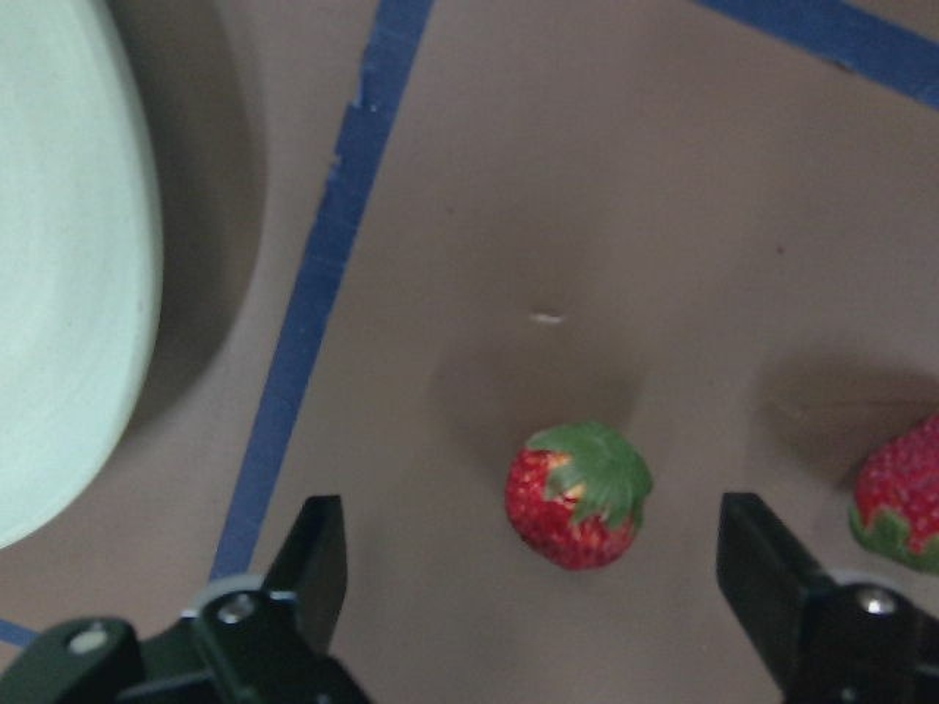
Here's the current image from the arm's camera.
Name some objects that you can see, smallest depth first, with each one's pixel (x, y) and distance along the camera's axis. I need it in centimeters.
1. blue tape: [879, 50]; 12.5 cm
2. blue tape: [399, 25]; 13.2 cm
3. red strawberry: [895, 512]; 13.9 cm
4. red strawberry: [575, 494]; 14.2 cm
5. white plate: [81, 241]; 14.6 cm
6. blue tape: [16, 635]; 21.4 cm

